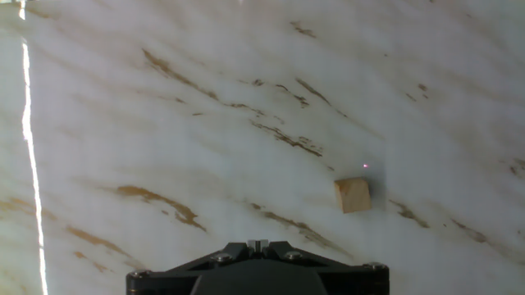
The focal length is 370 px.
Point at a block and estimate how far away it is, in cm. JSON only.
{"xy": [353, 195], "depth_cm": 39.6}
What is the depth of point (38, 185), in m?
0.414
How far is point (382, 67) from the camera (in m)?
0.413
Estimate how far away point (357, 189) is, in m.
0.396
